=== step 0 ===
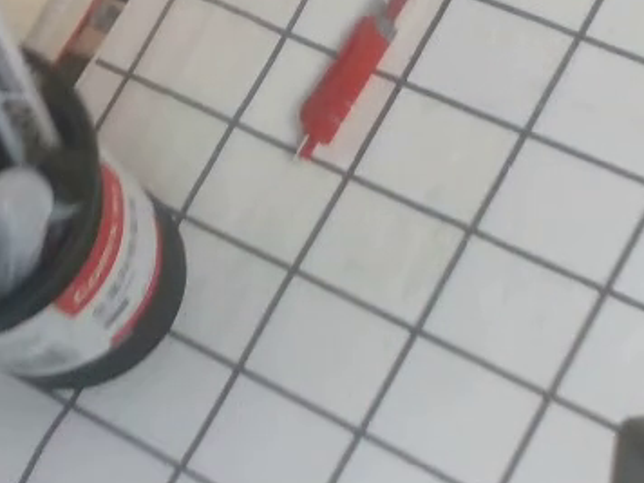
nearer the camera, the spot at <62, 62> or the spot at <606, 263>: the spot at <606, 263>
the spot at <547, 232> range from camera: 36.8 centimetres
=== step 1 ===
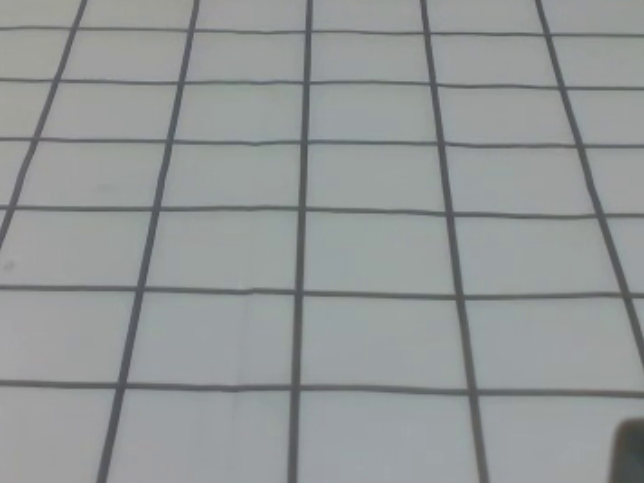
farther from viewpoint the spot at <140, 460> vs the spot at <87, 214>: the spot at <87, 214>
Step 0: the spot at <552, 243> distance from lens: 36.6 centimetres
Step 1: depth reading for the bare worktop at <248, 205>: 35.4 centimetres
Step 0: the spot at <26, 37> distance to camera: 39.3 centimetres
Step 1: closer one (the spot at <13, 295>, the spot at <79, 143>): the spot at <13, 295>
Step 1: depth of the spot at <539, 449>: 27.8 centimetres
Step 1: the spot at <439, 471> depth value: 27.2 centimetres
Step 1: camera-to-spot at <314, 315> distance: 31.5 centimetres
